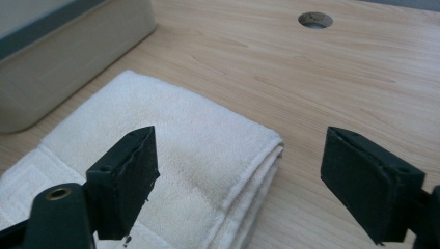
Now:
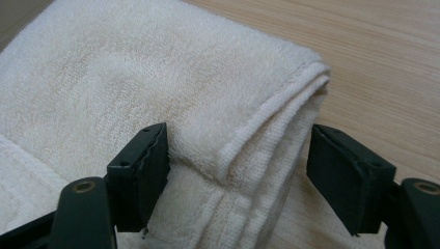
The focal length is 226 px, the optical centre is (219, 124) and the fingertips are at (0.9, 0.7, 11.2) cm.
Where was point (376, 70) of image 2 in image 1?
[318, 136]
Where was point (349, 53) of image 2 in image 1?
[303, 123]
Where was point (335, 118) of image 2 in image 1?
[292, 169]
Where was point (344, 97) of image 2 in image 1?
[297, 154]
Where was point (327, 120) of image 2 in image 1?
[286, 170]
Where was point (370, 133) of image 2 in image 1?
[313, 180]
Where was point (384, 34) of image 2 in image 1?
[325, 111]
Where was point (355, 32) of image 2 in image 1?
[307, 108]
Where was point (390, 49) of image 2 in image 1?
[328, 122]
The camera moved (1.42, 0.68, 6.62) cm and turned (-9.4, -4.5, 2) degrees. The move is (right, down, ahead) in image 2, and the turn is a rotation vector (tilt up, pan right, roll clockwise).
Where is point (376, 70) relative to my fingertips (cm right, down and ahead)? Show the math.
Same point in image 1: (318, 136)
Lens distortion: small
Corrected for the turn = (318, 136) rotated by (9.4, 4.5, -2) degrees = (340, 95)
Disparity in x = 340 − 376 = -36 px
Pixels from centre = 340 − 219 = 121 px
Depth = (focal length × move right − pixels from centre × move ahead) ÷ disparity = (226 × 1.42 − 121 × 6.62) ÷ (-36) = (320.92 − 801.02) ÷ (-36) = -480.1 ÷ (-36) = 13.3 cm
Right of the camera = (x − centre x) × depth ÷ focal length = (376 − 219) × 13.3 ÷ 226 = 9.2 cm
Down from the camera = (y − centre y) × depth ÷ focal length = (70 − 124) × 13.3 ÷ 226 = -3.2 cm
Offset = (right, down, depth) − fingertips = (9.2, -3.2, 13.3) − (0.9, 0.7, 11.2) = (8.3, -3.9, 2.1) cm
Would the fingertips close on that exact spot? no
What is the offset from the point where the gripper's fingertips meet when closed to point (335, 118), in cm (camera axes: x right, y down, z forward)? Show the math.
Same point in image 1: (292, 169)
Lens distortion: small
Corrected for the turn = (292, 169) rotated by (9.4, 4.5, -2) degrees = (312, 129)
Disparity in x = 312 − 335 = -23 px
Pixels from centre = 312 − 219 = 93 px
Depth = (focal length × move right − pixels from centre × move ahead) ÷ disparity = (226 × 1.42 − 93 × 6.62) ÷ (-23) = (320.92 − 615.66) ÷ (-23) = -294.74 ÷ (-23) = 12.8 cm
Right of the camera = (x − centre x) × depth ÷ focal length = (335 − 219) × 12.8 ÷ 226 = 6.6 cm
Down from the camera = (y − centre y) × depth ÷ focal length = (118 − 124) × 12.8 ÷ 226 = -0.3 cm
Offset = (right, down, depth) − fingertips = (6.6, -0.3, 12.8) − (0.9, 0.7, 11.2) = (5.7, -1.0, 1.6) cm
Would the fingertips close on that exact spot? no
